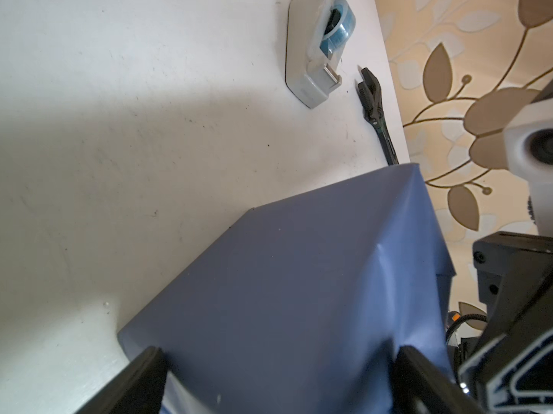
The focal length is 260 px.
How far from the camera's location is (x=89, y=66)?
0.147m

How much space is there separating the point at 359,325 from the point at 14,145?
0.164 metres

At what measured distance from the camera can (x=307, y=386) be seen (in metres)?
0.065

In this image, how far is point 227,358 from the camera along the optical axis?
0.273 ft

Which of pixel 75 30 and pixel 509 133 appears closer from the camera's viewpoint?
pixel 509 133

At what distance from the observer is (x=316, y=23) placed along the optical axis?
0.885 feet

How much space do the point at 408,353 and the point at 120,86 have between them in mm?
193

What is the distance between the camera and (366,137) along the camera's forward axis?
1.386ft

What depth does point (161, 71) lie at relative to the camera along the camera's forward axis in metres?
0.178

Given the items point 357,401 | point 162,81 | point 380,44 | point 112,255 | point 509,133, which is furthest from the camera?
point 380,44

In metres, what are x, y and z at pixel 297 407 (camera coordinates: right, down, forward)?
(0.005, 0.047, 0.062)

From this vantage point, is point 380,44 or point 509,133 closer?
point 509,133

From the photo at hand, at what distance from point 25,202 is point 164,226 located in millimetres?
64

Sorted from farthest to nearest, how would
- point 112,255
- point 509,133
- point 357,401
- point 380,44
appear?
point 380,44, point 112,255, point 509,133, point 357,401

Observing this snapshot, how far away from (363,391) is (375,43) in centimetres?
59.4

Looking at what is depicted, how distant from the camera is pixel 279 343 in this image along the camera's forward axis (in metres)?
0.078

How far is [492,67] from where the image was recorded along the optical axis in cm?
51.9

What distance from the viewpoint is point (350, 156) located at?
1.220ft

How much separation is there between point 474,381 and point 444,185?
62.3 centimetres

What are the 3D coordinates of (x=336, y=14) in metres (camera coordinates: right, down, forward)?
(0.064, -0.191, 0.275)

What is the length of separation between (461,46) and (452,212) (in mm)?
344

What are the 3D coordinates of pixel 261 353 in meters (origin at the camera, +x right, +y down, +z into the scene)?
(-0.005, 0.043, 0.078)

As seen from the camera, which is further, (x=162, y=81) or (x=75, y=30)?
(x=162, y=81)
